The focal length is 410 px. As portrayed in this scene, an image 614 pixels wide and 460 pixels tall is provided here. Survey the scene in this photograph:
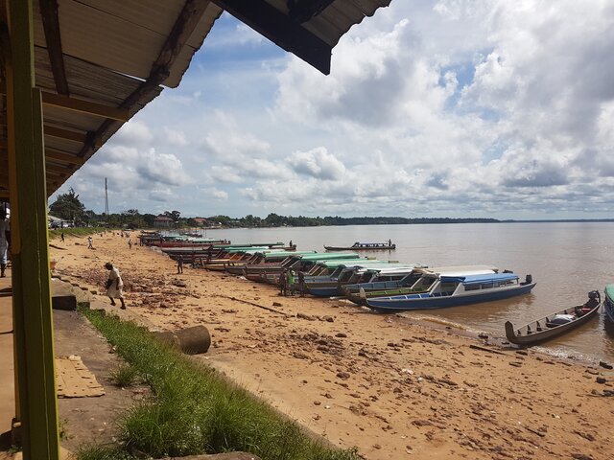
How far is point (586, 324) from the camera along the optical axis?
62.5 ft

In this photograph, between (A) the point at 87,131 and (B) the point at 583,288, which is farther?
(B) the point at 583,288

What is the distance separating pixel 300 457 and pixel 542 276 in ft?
129

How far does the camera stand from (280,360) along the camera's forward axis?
35.5 feet

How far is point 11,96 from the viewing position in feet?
6.15

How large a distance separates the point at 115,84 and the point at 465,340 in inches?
635

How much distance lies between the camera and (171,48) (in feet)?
9.29

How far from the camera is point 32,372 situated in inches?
69.0

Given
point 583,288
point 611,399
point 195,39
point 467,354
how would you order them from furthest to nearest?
point 583,288 > point 467,354 > point 611,399 > point 195,39

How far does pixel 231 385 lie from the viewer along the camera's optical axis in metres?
6.72

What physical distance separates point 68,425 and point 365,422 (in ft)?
17.8

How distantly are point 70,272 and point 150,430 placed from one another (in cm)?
2608

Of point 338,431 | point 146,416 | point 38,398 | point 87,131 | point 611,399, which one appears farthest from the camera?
point 611,399

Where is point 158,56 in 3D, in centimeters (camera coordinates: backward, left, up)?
(-300, 110, 129)

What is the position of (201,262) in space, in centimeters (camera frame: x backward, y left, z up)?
(-3875, 1002, -307)

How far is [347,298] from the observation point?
2325 cm

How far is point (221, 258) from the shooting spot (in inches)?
1663

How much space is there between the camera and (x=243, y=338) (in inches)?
502

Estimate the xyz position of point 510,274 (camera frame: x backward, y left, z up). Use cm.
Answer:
(-2681, -1346, -294)

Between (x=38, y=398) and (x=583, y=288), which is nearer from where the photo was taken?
(x=38, y=398)

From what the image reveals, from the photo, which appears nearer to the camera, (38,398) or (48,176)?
(38,398)

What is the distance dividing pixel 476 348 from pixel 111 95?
1492 cm

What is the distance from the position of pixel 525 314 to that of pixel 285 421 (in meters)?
20.3
